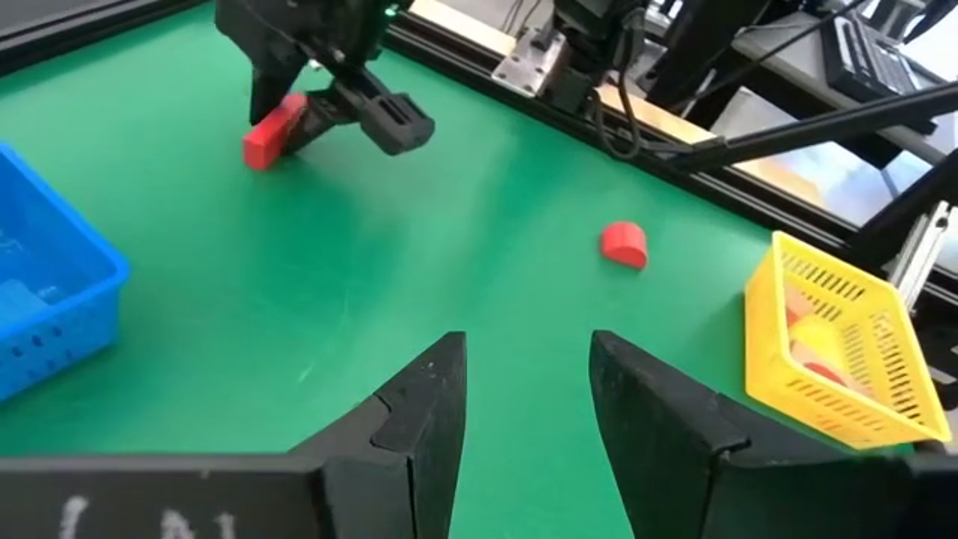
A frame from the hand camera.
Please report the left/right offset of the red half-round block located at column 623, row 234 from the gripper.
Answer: Right by 0.105m
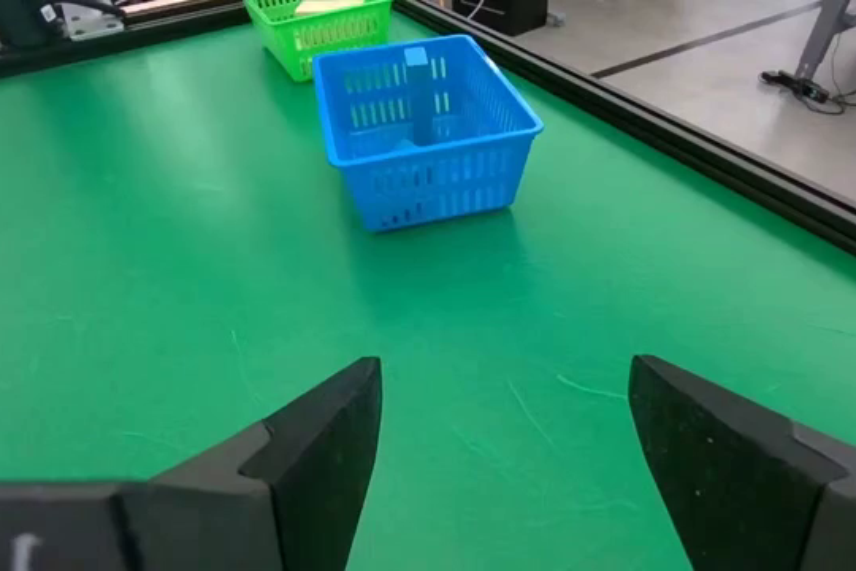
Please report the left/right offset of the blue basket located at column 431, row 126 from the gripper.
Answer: Left by 0.025m
